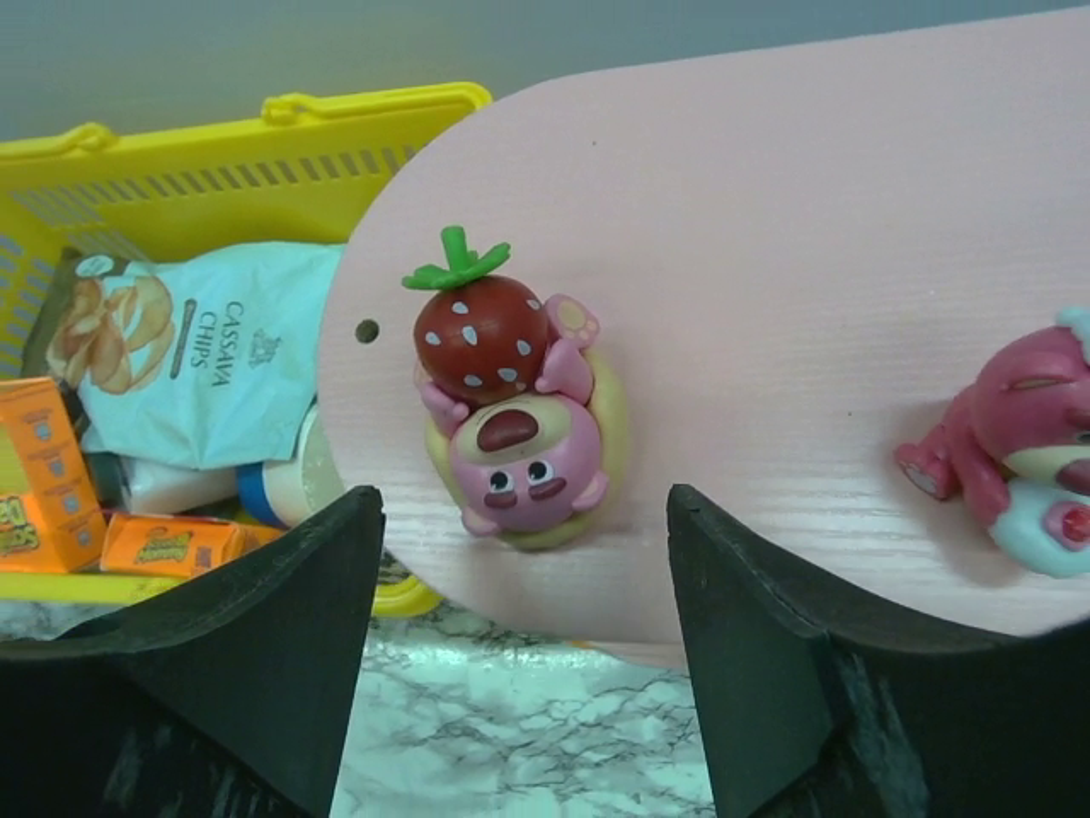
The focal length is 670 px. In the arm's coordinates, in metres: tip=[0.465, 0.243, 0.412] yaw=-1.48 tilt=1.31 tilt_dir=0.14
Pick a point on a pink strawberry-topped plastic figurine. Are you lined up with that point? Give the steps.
Pink strawberry-topped plastic figurine: at (528, 430)
Where the gripper would land if lowered straight down: (523, 502)
Gap right in the image ≈ 0.002 m
Gap up in the image ≈ 0.014 m
Image right, in the arm's axes = (cos(yaw), sin(yaw)) = (cos(-1.48), sin(-1.48)) = (0.091, -0.996)
Image up, in the arm's axes = (-sin(yaw), cos(yaw)) = (0.996, 0.091)
Move = gap right · image right + gap up · image up = 0.002 · (0.091, -0.996) + 0.014 · (0.996, 0.091) = (0.014, -0.001) m
Target = tip + move = (0.465, 0.243) + (0.014, -0.001) = (0.479, 0.242) m
Length of the move = √(0.014² + (-0.001)²) = 0.014 m
Lined up (within 0.02 m)? 0.014 < 0.02, so yes
